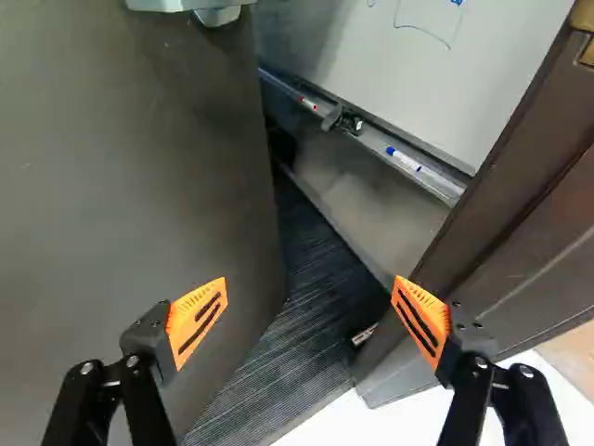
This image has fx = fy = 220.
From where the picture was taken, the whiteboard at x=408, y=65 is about 53.4 centimeters away.
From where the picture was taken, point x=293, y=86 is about 100.4 centimeters away.
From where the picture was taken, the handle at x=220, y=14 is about 28.4 centimeters away.
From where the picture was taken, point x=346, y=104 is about 76.2 centimeters away.
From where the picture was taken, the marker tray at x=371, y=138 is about 69.8 centimeters away.
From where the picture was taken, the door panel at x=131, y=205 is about 29.1 centimeters away.
